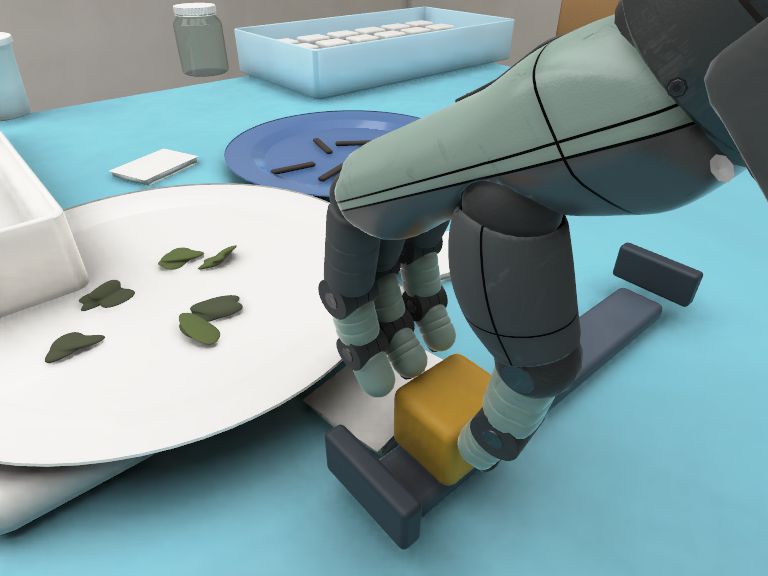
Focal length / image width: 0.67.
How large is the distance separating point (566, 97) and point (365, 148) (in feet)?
0.260

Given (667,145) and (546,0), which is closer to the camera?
(667,145)

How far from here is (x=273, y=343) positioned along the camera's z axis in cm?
32.2

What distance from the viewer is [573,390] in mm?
333

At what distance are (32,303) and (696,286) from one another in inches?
18.13

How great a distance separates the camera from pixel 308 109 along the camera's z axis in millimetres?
844

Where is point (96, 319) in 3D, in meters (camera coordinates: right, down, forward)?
(-0.187, 0.021, 0.341)

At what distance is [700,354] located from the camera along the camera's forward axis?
36.3 cm

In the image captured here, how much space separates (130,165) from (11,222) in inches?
6.03

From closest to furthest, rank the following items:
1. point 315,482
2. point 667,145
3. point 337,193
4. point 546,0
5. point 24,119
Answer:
point 667,145 < point 337,193 < point 315,482 < point 24,119 < point 546,0

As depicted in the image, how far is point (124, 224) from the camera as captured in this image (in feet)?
1.475

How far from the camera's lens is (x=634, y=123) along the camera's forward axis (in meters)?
0.112

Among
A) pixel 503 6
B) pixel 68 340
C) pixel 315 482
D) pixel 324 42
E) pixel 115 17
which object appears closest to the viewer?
pixel 315 482

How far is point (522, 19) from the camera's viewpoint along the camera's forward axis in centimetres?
246.7

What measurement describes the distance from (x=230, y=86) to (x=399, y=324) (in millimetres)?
850

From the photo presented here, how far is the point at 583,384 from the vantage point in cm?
33.9

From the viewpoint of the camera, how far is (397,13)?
1.240 metres

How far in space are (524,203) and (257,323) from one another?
237 mm

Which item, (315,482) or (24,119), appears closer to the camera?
(315,482)

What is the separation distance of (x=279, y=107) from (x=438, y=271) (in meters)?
0.677

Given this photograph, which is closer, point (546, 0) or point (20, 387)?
point (20, 387)

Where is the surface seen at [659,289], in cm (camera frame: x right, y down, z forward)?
(20.7, 0.1, 39.4)

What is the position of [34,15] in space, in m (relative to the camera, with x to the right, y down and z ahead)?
(-1.284, -1.001, 1.924)
